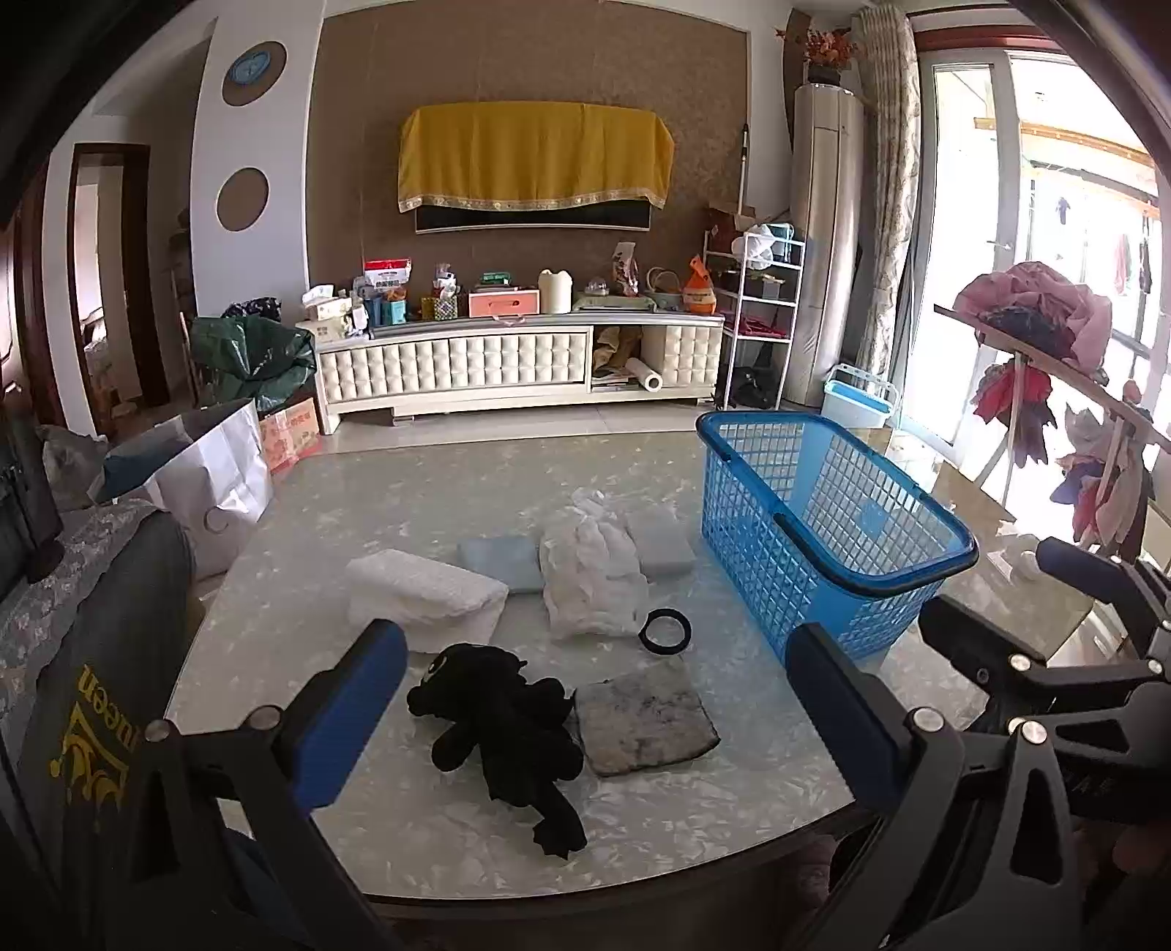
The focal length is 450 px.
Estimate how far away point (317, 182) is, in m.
1.338
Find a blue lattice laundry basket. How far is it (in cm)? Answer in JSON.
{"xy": [831, 529], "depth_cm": 44.0}
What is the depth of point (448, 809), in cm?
21.9
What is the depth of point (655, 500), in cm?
53.6
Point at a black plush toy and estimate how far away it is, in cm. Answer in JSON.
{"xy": [477, 688], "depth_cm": 25.7}
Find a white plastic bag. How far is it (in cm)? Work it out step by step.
Pixel: (595, 586)
Edge pixels: (541, 568), (637, 558)
Span in the image = √((637 - 541)² + (568 - 558)²) = 97 px
Physical span ≈ 9.1 cm
Distance = focal length × physical span / span in the image = 450 × 9.1 / 97 = 42.2 cm
